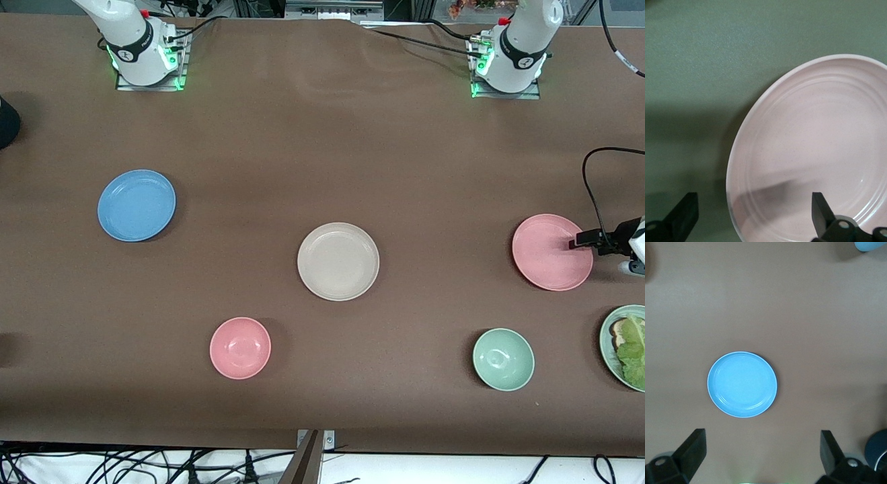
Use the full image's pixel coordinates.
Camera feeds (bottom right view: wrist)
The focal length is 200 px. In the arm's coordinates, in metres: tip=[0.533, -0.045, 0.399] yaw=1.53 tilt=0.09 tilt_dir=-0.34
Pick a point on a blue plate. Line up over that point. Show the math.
Blue plate: pixel (741, 385)
Where the gripper would land: (776, 356)
Error right in the picture ≈ -0.102 m
Error up in the picture ≈ -0.084 m
Picture right, in the arm's axes = (cos(yaw), sin(yaw)) = (cos(1.53), sin(1.53)) = (0.041, 0.999)
Picture up, in the arm's axes = (-sin(yaw), cos(yaw)) = (-0.999, 0.041)
Move = error right × picture right + error up × picture up = -0.102 × (0.041, 0.999) + (-0.084) × (-0.999, 0.041) = (0.080, -0.105) m
New position = tip + move = (0.533, -0.045) + (0.080, -0.105) = (0.613, -0.150) m
Length of the move = √(0.080² + (-0.105)²) = 0.132 m
Lined up already (within 0.02 m)? 0.132 ≥ 0.02, so no
